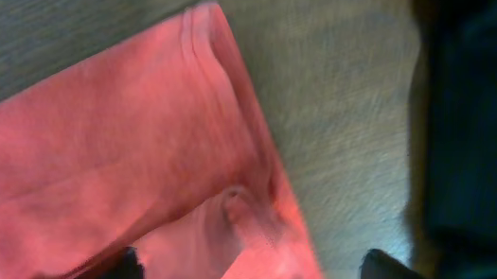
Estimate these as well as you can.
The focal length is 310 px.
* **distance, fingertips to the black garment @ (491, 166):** 11 centimetres
